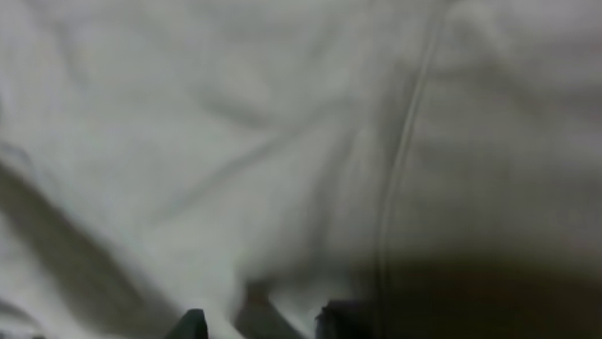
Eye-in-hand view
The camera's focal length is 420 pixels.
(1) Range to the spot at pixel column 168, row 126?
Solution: approximately 12.8 cm
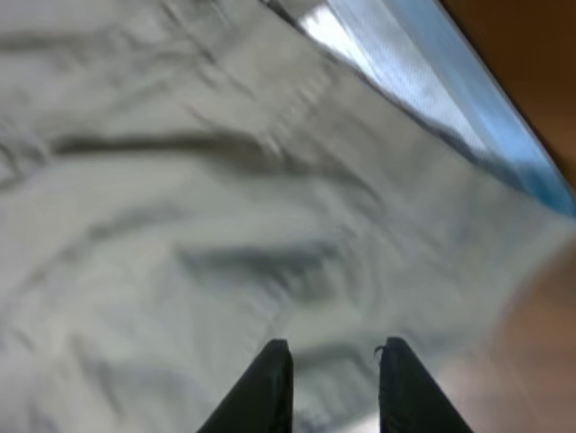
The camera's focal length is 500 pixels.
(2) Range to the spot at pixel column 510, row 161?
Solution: approximately 21.8 cm
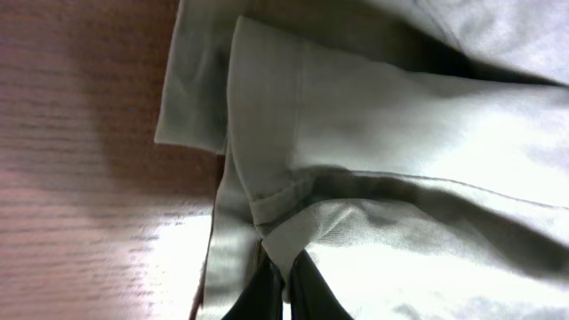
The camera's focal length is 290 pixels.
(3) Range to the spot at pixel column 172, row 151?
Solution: approximately 9.0 cm
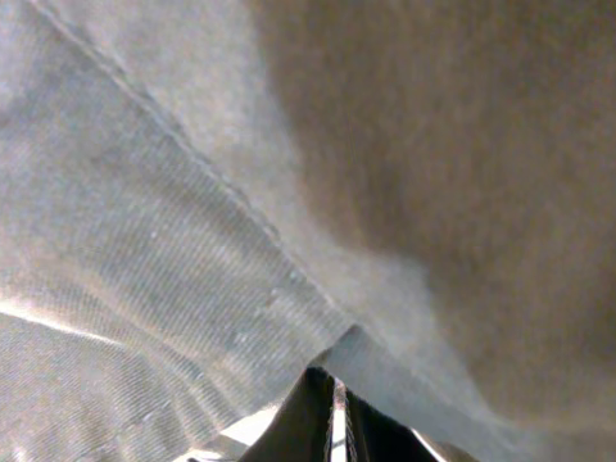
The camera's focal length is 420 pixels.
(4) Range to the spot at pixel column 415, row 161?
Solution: approximately 7.2 cm
